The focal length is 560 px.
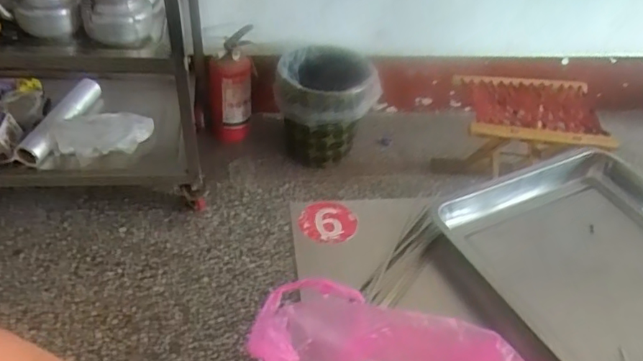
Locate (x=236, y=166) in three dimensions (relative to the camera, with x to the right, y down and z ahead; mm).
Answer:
(-228, -38, 1491)

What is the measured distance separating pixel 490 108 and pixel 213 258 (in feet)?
2.38

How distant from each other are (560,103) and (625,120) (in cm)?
66.7

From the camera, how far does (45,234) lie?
127.8cm

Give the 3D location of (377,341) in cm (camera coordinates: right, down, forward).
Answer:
(5.0, 14.4, 49.9)

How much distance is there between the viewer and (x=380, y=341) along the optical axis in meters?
0.50

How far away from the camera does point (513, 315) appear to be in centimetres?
63.1

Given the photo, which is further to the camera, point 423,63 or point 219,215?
point 423,63

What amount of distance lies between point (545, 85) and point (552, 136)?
174 millimetres

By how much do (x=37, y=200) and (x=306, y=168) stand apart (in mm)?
658

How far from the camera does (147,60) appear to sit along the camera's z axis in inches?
41.63

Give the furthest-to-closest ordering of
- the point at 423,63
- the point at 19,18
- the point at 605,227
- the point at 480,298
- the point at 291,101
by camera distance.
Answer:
the point at 423,63 > the point at 291,101 > the point at 19,18 > the point at 605,227 > the point at 480,298

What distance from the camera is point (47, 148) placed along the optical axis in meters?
1.25

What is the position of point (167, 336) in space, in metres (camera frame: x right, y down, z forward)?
(-0.306, 0.311, 1.107)

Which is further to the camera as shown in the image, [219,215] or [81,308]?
[219,215]

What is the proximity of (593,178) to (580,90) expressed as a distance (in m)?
0.65

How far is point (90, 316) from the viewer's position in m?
1.12

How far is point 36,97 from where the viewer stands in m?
1.36

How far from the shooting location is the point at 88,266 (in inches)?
47.69

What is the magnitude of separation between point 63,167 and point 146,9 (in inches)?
16.84

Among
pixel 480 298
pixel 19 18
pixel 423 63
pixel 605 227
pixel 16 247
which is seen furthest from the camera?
pixel 423 63

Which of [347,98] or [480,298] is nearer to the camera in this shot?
[480,298]

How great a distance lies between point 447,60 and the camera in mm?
1663
